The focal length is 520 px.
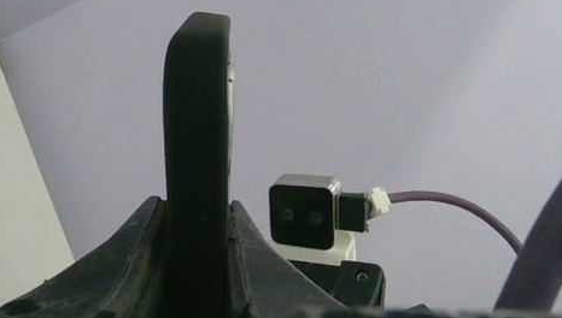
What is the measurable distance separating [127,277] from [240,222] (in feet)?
0.127

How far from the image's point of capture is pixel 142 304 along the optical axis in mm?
81

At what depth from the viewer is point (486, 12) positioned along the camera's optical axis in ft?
2.818

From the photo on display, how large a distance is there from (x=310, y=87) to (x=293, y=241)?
1.736 ft

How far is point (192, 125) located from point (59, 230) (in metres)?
0.728

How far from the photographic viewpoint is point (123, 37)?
836 mm

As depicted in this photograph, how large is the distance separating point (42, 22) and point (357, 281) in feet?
2.524

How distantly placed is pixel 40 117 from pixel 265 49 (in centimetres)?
38.5

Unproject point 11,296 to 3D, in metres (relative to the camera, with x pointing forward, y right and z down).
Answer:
(0.542, -0.296, 0.152)

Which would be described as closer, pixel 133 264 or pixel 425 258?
pixel 133 264

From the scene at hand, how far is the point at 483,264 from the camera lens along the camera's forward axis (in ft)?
2.673

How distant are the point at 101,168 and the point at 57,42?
0.230m

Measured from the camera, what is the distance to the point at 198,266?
3.68 inches

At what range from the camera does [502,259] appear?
0.817 metres

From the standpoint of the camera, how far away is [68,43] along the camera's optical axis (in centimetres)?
83.4

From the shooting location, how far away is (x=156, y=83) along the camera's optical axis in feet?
2.714

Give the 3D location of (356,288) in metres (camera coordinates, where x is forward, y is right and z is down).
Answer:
(0.282, 0.038, 0.068)

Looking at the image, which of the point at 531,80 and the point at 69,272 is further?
the point at 531,80

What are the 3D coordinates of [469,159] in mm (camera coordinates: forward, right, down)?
(830, 282, 0)

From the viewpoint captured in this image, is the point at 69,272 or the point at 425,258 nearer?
the point at 69,272

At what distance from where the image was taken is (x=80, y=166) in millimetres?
806
